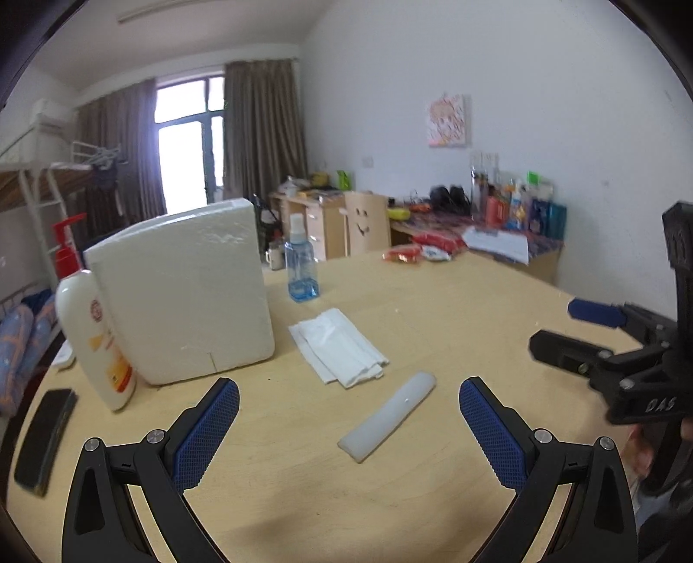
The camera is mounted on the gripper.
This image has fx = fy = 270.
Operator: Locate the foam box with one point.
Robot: column 181, row 295
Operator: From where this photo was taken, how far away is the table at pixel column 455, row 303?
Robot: That's 37.2 centimeters.
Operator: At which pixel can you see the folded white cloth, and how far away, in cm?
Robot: column 337, row 347, 27.5 centimeters
